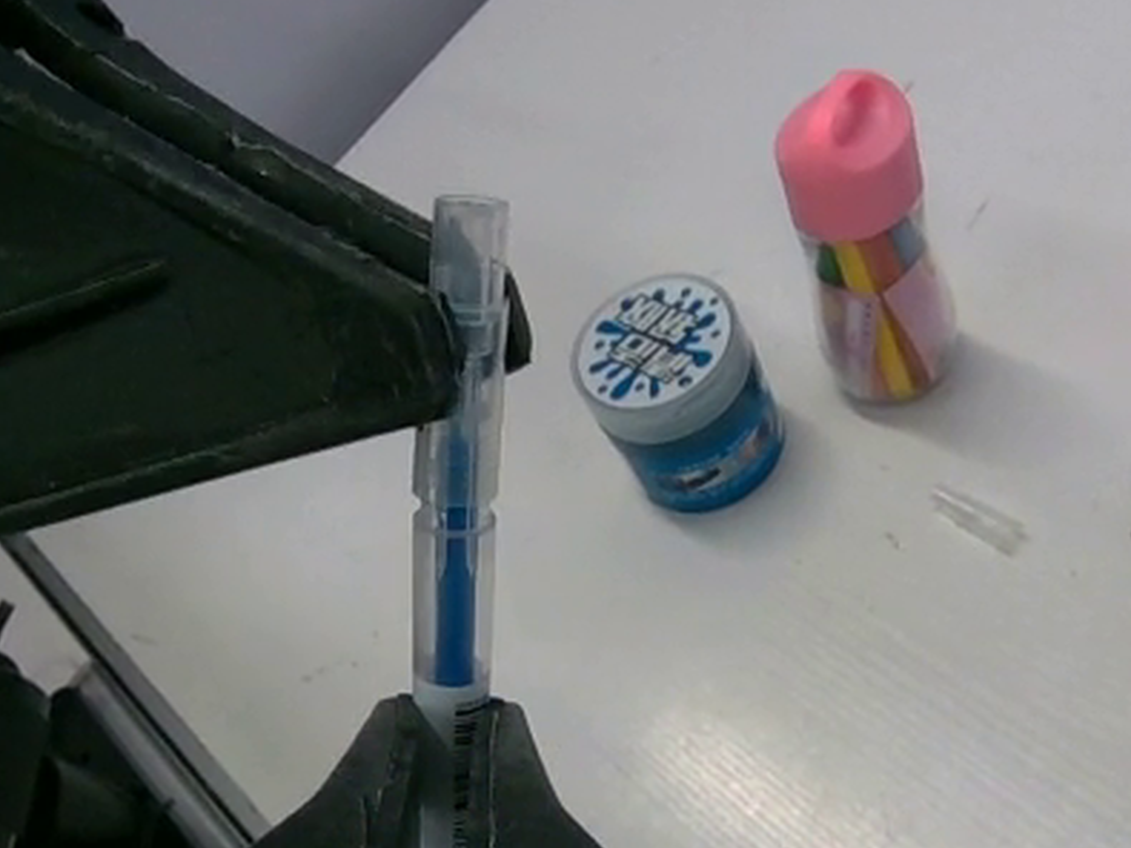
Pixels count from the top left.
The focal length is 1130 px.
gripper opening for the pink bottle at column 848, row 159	3.7cm
